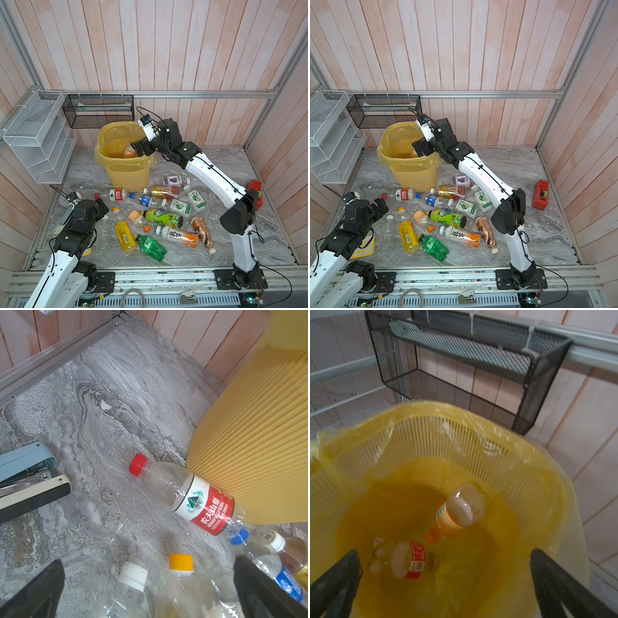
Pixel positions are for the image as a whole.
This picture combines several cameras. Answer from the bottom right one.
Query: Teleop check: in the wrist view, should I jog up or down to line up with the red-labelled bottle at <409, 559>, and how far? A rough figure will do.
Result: Around 19 centimeters down, I think.
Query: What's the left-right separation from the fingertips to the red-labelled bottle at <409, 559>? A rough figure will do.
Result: Looks like 6 centimeters left.
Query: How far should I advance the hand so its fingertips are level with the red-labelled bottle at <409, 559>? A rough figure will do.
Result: 14 centimeters ahead.
